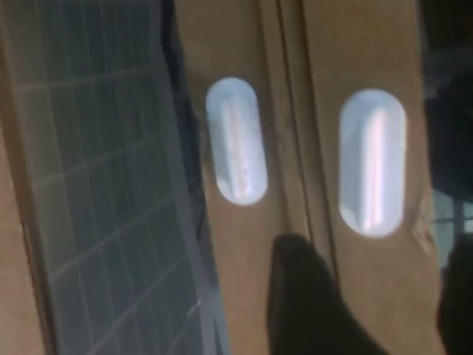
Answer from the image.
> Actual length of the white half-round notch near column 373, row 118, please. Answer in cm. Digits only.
4.4
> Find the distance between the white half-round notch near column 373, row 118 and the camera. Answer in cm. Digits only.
17.6
